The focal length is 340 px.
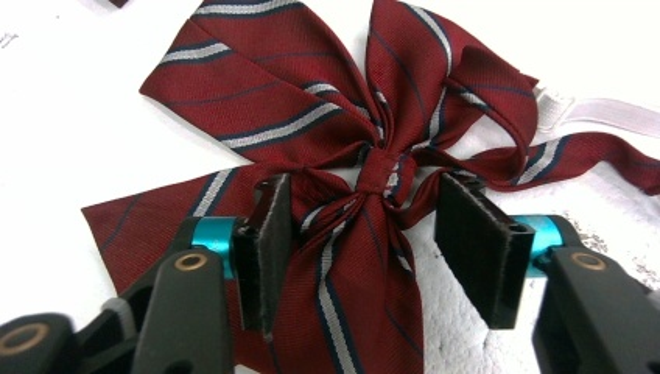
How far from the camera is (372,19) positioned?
0.375 ft

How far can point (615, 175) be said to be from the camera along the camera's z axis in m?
0.11

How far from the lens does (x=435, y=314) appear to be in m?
0.11

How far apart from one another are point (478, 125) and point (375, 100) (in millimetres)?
42

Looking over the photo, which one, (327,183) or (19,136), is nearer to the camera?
(327,183)

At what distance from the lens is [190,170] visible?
11.8 cm

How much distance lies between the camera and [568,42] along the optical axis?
12.7 centimetres

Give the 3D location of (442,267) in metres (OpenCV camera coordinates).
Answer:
(0.037, 0.026, 0.109)

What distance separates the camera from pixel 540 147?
11.4 cm

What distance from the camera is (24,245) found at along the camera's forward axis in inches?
4.45

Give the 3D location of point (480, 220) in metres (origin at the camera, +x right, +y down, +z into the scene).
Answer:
(0.032, 0.007, 0.071)

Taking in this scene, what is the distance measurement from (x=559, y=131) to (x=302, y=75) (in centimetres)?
9.2

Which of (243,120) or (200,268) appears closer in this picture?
(200,268)

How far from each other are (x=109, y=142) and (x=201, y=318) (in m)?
0.10

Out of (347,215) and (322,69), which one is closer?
(347,215)

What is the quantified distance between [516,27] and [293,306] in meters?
0.13

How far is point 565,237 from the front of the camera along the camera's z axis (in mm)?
71
